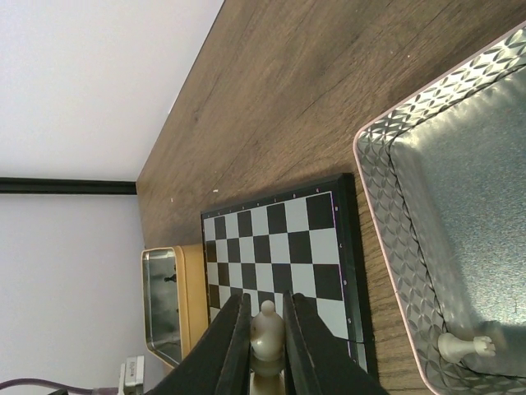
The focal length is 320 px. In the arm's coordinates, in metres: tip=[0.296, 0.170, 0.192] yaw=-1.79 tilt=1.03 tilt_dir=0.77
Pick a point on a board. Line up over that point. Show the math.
Board: at (292, 240)
Where the gripper would land: (498, 263)
Error right in the picture ≈ -0.172 m
Error up in the picture ≈ 0.004 m
Picture right, in the arm's axes = (cos(yaw), sin(yaw)) = (cos(-1.79), sin(-1.79)) = (-0.217, -0.976)
Picture up, in the arm's axes = (-sin(yaw), cos(yaw)) = (0.976, -0.217)
Move = error right * picture right + error up * picture up = -0.172 * (-0.217, -0.976) + 0.004 * (0.976, -0.217) = (0.041, 0.167) m
New position = tip + move = (0.296, 0.170) + (0.041, 0.167) = (0.337, 0.337) m
Length of the move = sqrt(0.041^2 + 0.167^2) = 0.172 m
Lined up already (within 0.02 m)? 0.172 >= 0.02, so no
